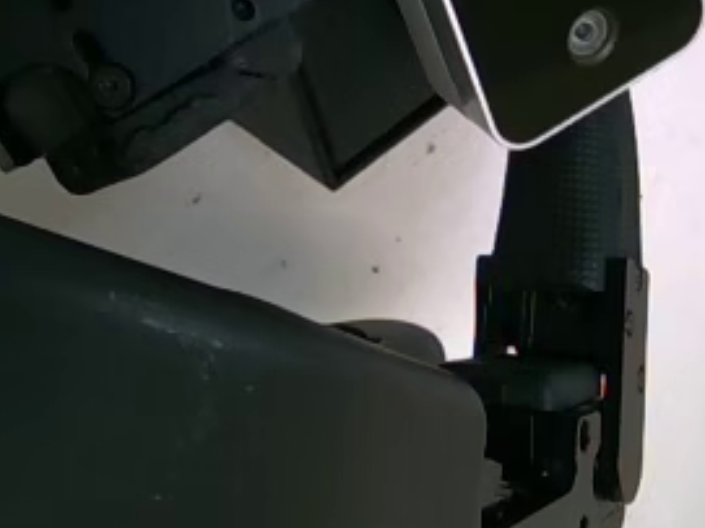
[request] Which is closer to the camera if you compare the spot at (300, 76) and the spot at (466, 193)?
[reply] the spot at (300, 76)
[request] What is the depth separation between the spot at (24, 45) and the spot at (284, 279), the farther of the two? Roughly is fine.
[reply] 166 mm
[request] Checking: how far is the spot at (282, 274) from my camera right now? Roughly is fine.
[reply] 243 mm
[request] depth from camera for the spot at (456, 323)
Roughly is fine.
[reply] 303 mm
